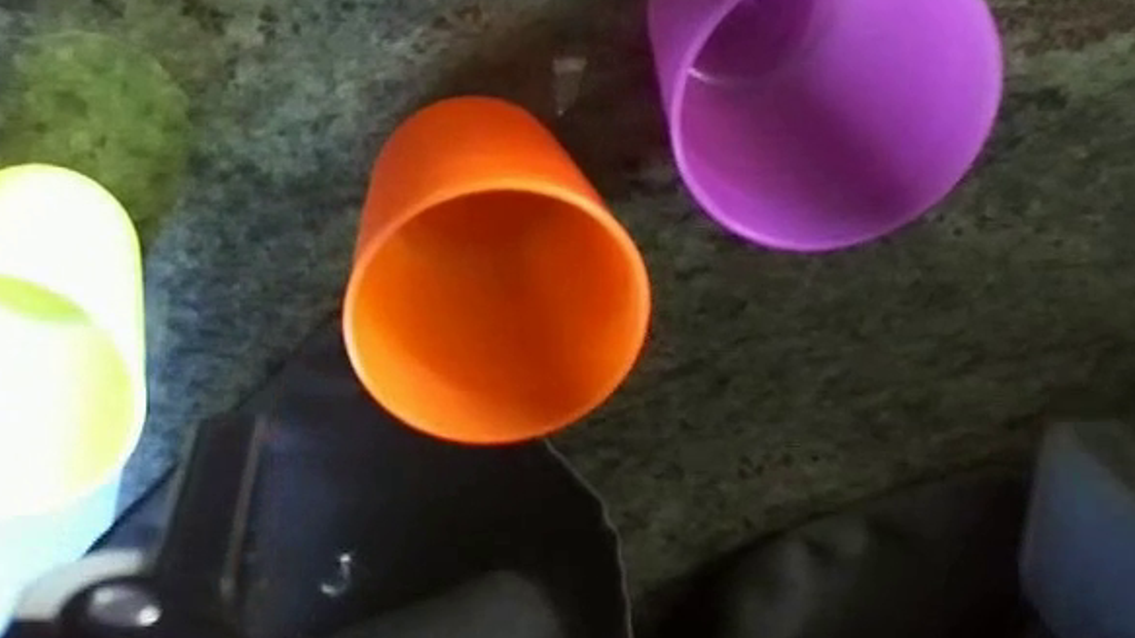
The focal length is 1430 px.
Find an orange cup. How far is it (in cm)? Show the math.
Location: (497, 281)
Endpoints: (470, 442), (535, 117)
Size in pixels = √((535 − 470)² + (442 − 117)²) = 331 px
Physical size ≈ 9.1 cm
Distance = focal length × physical size / size in pixels = 1430 × 9.1 / 331 = 39.3 cm
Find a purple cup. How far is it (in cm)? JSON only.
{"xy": [826, 47], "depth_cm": 39.9}
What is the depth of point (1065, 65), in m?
0.420
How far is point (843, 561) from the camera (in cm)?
50.8
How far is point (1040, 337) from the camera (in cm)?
47.0
